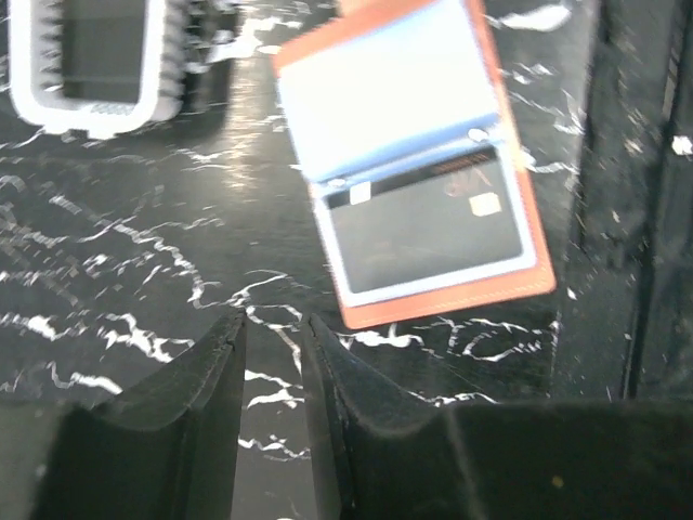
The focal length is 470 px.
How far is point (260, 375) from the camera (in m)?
0.292
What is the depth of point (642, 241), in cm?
21.6
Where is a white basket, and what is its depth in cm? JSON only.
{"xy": [105, 118], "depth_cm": 26.1}
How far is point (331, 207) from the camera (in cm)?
24.8
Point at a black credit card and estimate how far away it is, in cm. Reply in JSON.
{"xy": [425, 221], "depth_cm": 23.0}
